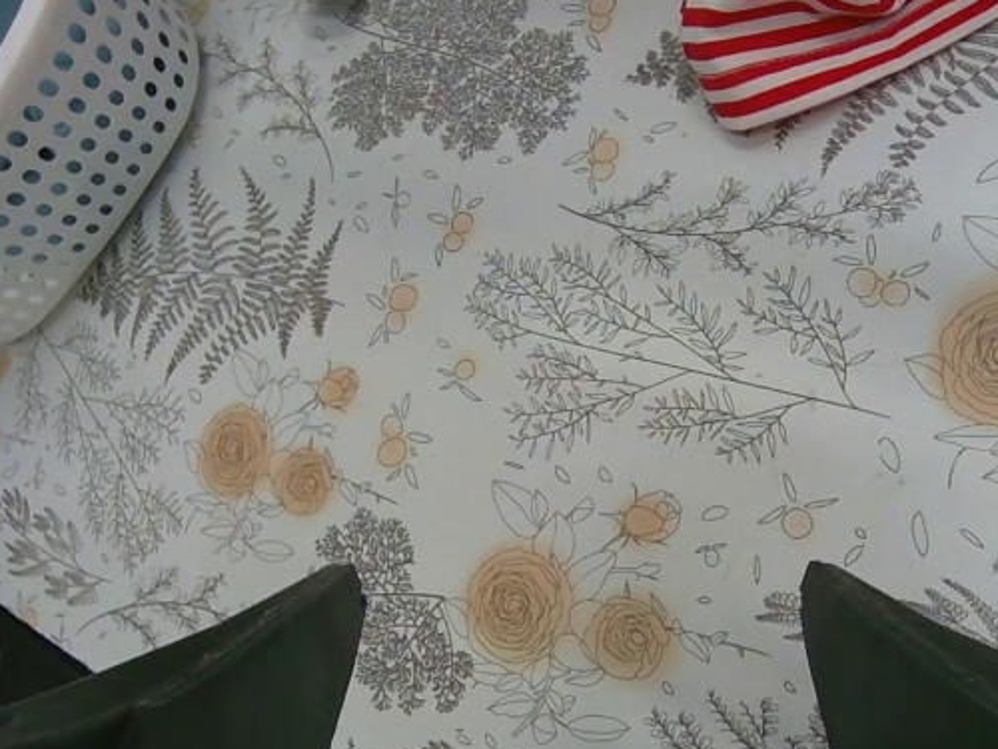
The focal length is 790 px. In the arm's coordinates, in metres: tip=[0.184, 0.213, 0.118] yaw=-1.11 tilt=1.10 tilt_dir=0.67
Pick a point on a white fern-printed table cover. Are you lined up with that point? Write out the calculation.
White fern-printed table cover: pixel (456, 318)
Going straight down, the gripper lands at: (712, 600)
Gap right in the image ≈ -0.094 m
Gap up in the image ≈ 0.106 m
Image right, in the arm's axes = (cos(yaw), sin(yaw)) = (cos(-1.11), sin(-1.11)) = (0.445, -0.896)
Image up, in the arm's axes = (-sin(yaw), cos(yaw)) = (0.896, 0.445)
Move = gap right × image right + gap up × image up = -0.094 × (0.445, -0.896) + 0.106 × (0.896, 0.445) = (0.053, 0.131) m
New position = tip + move = (0.184, 0.213) + (0.053, 0.131) = (0.237, 0.344) m
Length of the move = √(0.053² + 0.131²) = 0.141 m
Lined up (within 0.02 m)? 0.141 ≥ 0.02, so no
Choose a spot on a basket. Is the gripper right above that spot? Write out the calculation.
Basket: pixel (74, 114)
Going straight down, the gripper lands at: (712, 600)
Gap right in the image ≈ -0.235 m
Gap up in the image ≈ 0.190 m
Image right, in the arm's axes = (cos(yaw), sin(yaw)) = (cos(-1.11), sin(-1.11)) = (0.445, -0.896)
Image up, in the arm's axes = (-sin(yaw), cos(yaw)) = (0.896, 0.445)
Move = gap right × image right + gap up × image up = -0.235 × (0.445, -0.896) + 0.190 × (0.896, 0.445) = (0.066, 0.295) m
New position = tip + move = (0.184, 0.213) + (0.066, 0.295) = (0.250, 0.508) m
Length of the move = √(0.066² + 0.295²) = 0.302 m
Lined up (within 0.02 m)? 0.302 ≥ 0.02, so no
